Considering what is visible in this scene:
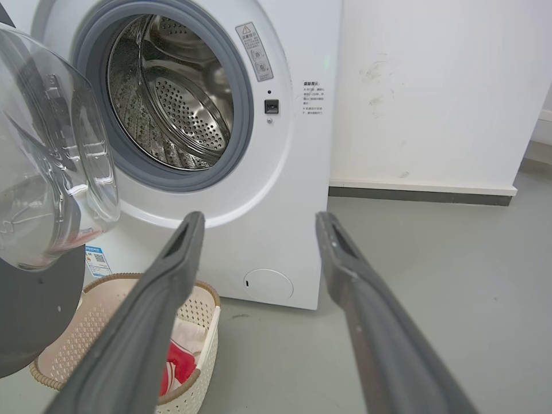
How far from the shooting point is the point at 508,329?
2.119 ft

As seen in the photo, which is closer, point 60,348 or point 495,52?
point 60,348

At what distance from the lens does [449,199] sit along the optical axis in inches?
42.80

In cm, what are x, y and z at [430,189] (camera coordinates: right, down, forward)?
(56.4, -6.5, 107.1)

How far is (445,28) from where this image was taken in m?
0.824

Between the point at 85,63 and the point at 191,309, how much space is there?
514 millimetres

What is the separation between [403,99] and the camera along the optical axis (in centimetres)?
94.1

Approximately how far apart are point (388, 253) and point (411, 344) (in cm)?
87.0

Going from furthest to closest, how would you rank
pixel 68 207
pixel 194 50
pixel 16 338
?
pixel 194 50, pixel 68 207, pixel 16 338

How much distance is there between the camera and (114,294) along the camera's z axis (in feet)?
1.947

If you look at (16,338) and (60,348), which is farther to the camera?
(60,348)

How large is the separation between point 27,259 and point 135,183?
347mm

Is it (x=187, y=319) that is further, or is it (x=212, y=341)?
(x=187, y=319)

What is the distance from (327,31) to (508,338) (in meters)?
0.719

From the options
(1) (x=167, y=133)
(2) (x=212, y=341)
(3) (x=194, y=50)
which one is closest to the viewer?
(2) (x=212, y=341)

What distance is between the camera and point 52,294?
27.4 cm

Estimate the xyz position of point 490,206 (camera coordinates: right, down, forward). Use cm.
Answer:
(78.0, -0.1, 107.0)

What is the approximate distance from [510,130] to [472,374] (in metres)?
0.780

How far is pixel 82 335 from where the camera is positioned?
1.750ft

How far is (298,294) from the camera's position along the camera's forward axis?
0.641 metres

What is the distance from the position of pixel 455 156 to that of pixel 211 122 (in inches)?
32.72

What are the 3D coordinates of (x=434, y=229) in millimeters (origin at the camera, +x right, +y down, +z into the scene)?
(519, 72, 965)

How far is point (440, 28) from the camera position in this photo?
0.826 meters
